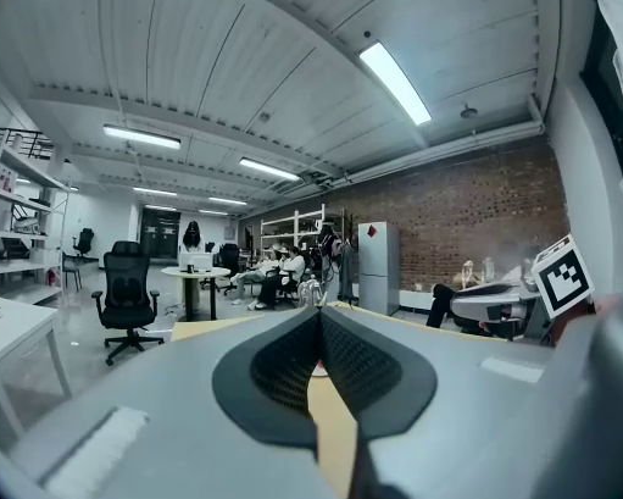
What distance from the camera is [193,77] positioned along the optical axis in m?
1.23

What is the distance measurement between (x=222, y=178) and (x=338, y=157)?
8.902 ft

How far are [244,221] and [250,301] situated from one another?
113.72 inches

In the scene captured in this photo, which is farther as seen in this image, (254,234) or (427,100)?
(254,234)

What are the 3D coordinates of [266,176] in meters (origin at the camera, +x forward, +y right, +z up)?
(4.175, -1.120, 1.770)

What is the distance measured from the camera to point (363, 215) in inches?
140.63

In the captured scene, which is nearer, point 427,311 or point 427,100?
point 427,100

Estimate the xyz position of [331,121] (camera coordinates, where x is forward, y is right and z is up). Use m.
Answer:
(2.134, 0.266, 1.755)

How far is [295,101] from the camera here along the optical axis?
1759mm

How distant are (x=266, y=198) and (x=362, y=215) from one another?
2.99 meters

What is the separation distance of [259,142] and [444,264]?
347.3 centimetres

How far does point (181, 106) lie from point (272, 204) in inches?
149.14

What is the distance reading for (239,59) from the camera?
1109mm

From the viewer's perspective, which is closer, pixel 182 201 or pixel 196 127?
pixel 196 127

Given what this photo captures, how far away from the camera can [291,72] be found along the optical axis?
4.337 ft

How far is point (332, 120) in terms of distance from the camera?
210.6 cm

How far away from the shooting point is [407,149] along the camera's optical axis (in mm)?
2731

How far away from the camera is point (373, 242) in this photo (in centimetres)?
279.5

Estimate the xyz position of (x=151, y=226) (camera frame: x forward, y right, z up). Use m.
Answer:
(4.432, -4.722, 0.513)

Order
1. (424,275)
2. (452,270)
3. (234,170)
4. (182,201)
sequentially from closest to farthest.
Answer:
(452,270)
(424,275)
(234,170)
(182,201)

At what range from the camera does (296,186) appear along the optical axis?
4171mm

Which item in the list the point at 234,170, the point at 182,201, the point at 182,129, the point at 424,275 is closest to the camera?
the point at 182,129

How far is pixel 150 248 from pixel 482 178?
25.302 ft
